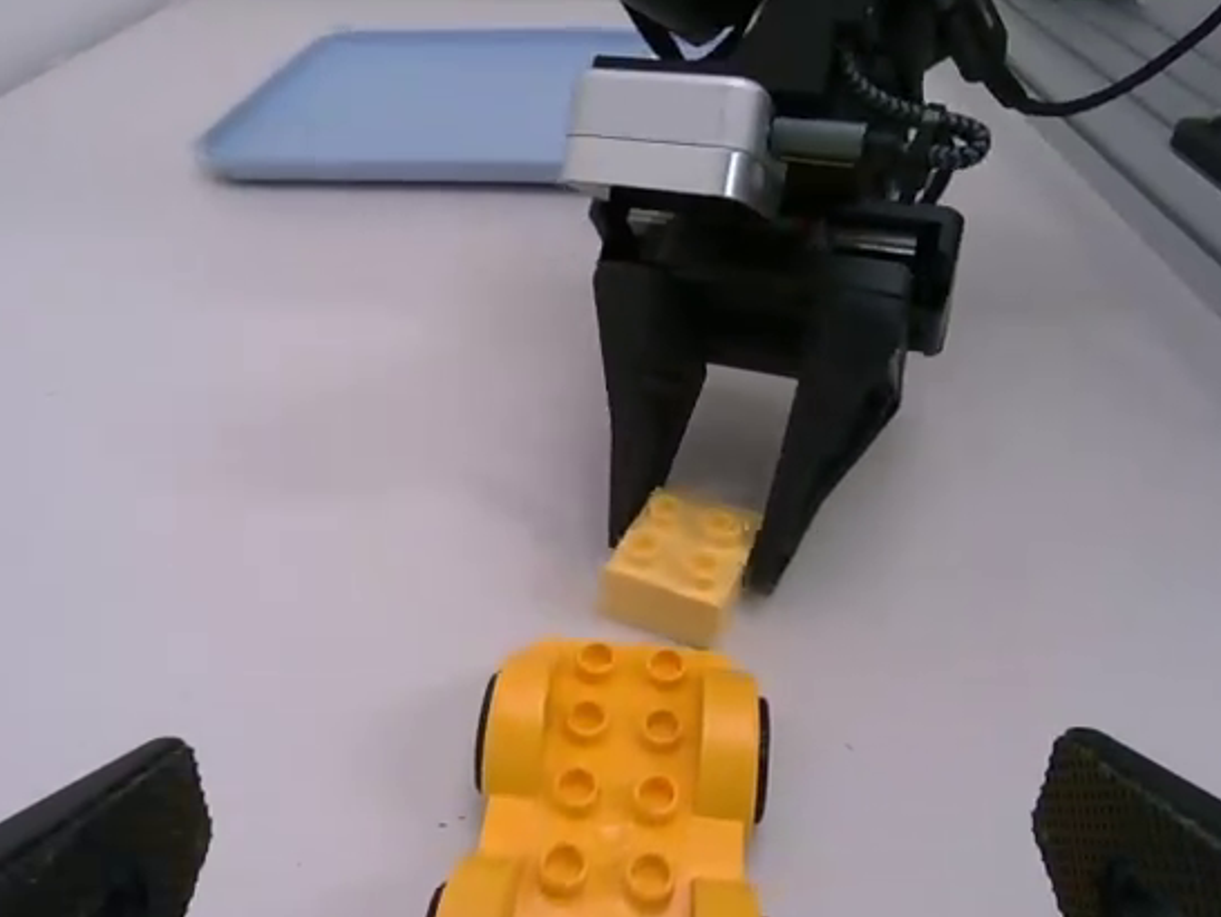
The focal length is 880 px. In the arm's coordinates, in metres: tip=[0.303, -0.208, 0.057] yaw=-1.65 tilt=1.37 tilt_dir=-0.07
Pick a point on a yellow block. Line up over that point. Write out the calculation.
Yellow block: pixel (604, 877)
Spot straight below the gripper: below the picture
Offset right in the picture ≈ -0.006 m
Offset up in the picture ≈ 0.029 m
Picture right, in the arm's axes = (cos(yaw), sin(yaw)) = (cos(-1.65), sin(-1.65)) = (-0.079, -0.997)
Picture up, in the arm's axes = (-sin(yaw), cos(yaw)) = (0.997, -0.079)
Move = offset right · picture right + offset up · picture up = -0.006 · (-0.079, -0.997) + 0.029 · (0.997, -0.079) = (0.029, 0.004) m
Goal = tip + move = (0.303, -0.208) + (0.029, 0.004) = (0.332, -0.204) m
Length of the move = √(0.029² + 0.004²) = 0.029 m
Already lined up (within 0.02 m)? 0.029 ≥ 0.02, so no
